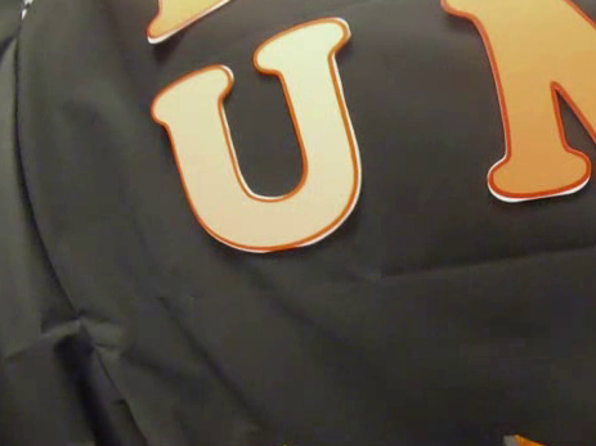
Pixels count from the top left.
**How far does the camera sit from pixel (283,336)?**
61.3 cm

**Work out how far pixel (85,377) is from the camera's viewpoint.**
63.2 cm

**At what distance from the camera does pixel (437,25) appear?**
44.8 cm

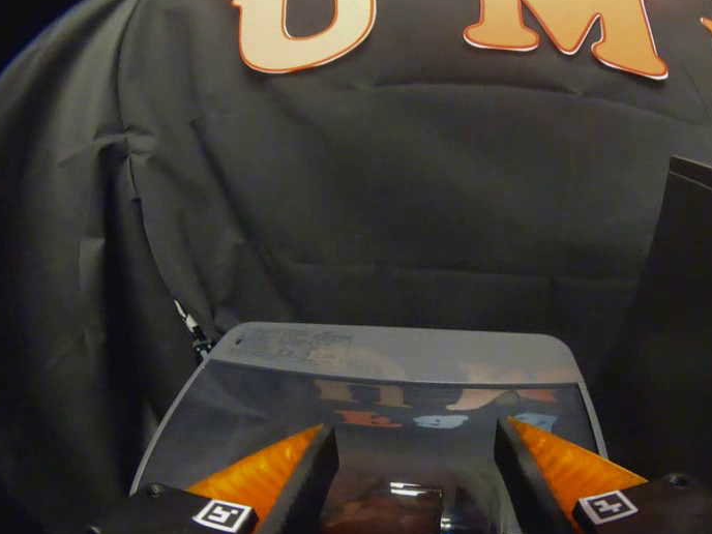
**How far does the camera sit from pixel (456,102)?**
47.0 cm

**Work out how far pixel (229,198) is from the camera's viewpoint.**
70.5 cm

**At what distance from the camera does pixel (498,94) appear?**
44.1 cm

